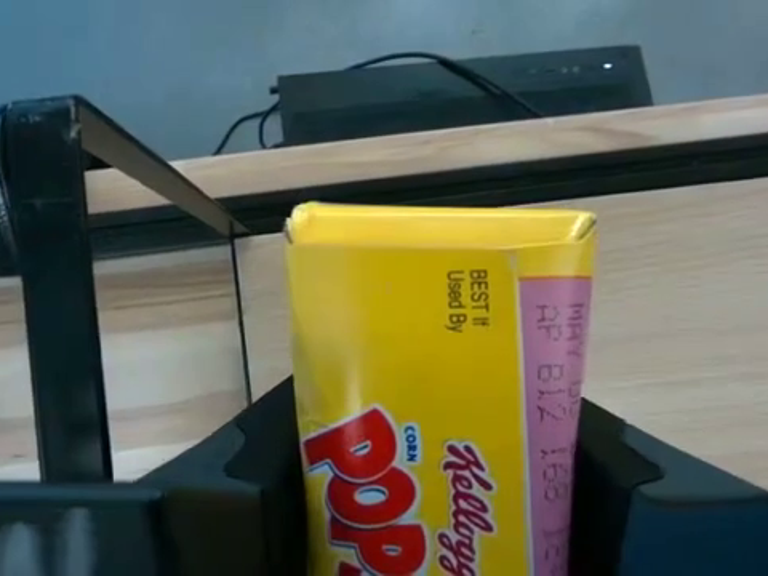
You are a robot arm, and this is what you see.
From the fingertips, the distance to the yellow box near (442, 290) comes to 0.050 m.
